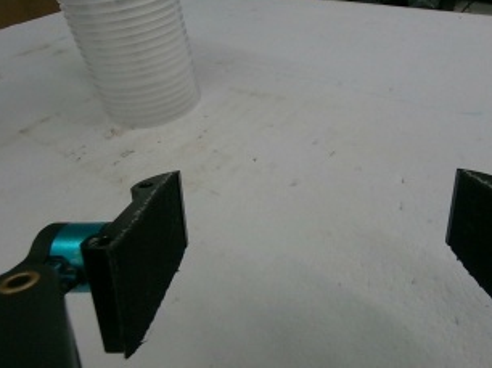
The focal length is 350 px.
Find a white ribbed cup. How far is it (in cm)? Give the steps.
Location: (137, 50)
Edges: (84, 58), (187, 36)
Apparent span = sqrt((187 - 84)^2 + (58 - 36)^2) = 105 px
Real span ≈ 6.6 cm
Distance = focal length * real span / apparent span = 350 * 6.6 / 105 = 22.0 cm
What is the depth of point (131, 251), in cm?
7.3
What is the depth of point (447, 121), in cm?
21.9
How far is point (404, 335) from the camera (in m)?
0.121
